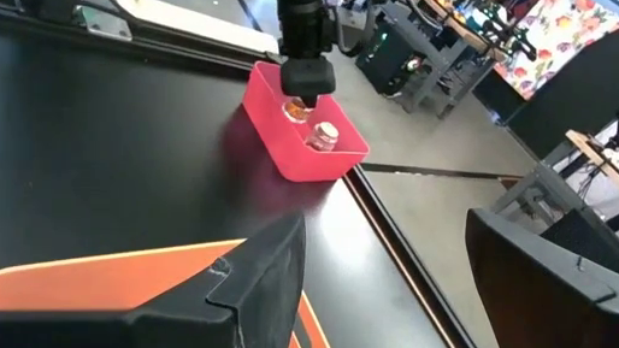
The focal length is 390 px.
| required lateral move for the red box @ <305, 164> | Left. |
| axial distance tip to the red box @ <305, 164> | 388 millimetres. |
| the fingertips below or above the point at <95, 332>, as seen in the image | Above. |
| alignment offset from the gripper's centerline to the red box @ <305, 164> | 85 millimetres to the left, 130 millimetres down. |
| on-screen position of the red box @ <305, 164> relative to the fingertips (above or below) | Above. |
